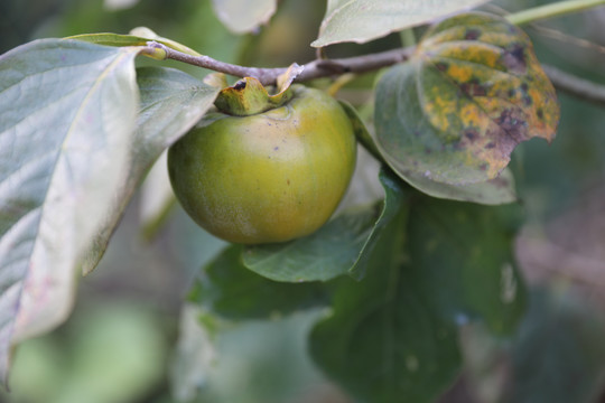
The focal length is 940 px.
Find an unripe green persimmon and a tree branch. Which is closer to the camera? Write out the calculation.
Unripe green persimmon: pixel (267, 168), depth ≈ 29.5 cm
Tree branch: pixel (306, 73), depth ≈ 32.9 cm
Comparison: 29.5 < 32.9
Closer to the camera: unripe green persimmon
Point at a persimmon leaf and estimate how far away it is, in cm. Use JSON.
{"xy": [463, 101], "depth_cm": 32.7}
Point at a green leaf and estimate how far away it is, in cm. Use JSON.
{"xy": [152, 134], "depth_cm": 27.1}
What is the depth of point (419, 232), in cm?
39.3
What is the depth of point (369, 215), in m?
0.366
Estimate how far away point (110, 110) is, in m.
0.264
